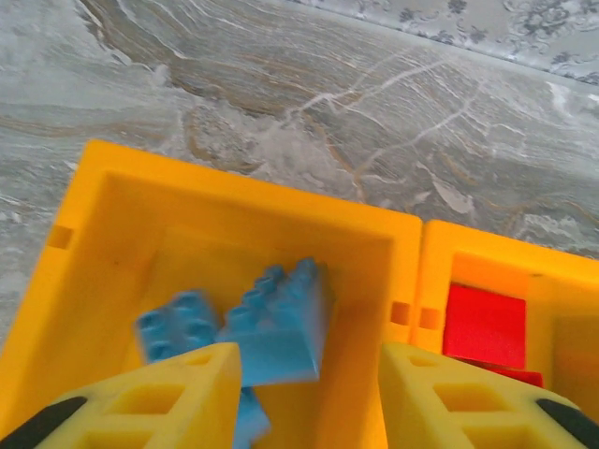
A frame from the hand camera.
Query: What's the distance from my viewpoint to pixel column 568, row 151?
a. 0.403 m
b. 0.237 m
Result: b.
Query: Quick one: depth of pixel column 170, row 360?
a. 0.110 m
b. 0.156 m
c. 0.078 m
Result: c.
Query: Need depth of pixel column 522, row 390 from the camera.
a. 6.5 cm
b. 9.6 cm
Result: a.
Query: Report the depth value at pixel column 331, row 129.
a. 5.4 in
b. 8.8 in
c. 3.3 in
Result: b.
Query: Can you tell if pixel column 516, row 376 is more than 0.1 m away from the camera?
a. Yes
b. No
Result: a.
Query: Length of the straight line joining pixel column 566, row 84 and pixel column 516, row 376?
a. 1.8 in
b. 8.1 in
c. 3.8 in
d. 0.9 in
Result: b.
